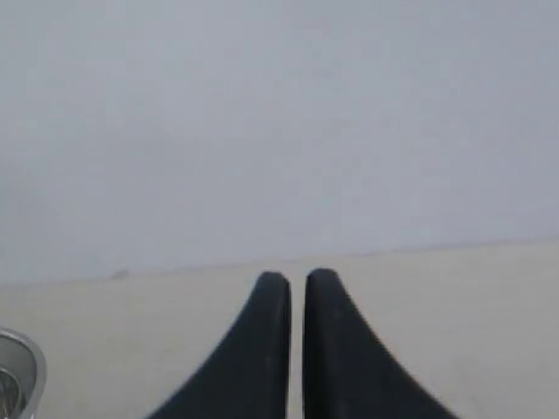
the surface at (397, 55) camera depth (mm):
613
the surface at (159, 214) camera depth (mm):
699
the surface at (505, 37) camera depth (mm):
602
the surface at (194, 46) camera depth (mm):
616
